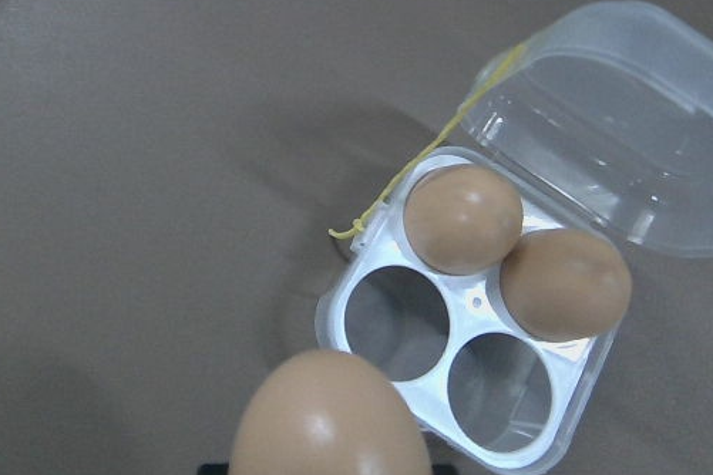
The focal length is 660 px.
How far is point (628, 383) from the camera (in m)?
0.291
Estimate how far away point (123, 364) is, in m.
0.259
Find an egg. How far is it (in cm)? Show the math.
Position in the image: (326, 418)
Opposite edges: (244, 414), (412, 414)
Size in pixels = 412 − 244 = 168 px
Actual size ≈ 3.5 cm
Depth = focal length × actual size ÷ size in pixels = 660 × 3.5 ÷ 168 = 13.8 cm
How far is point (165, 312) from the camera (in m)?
0.267
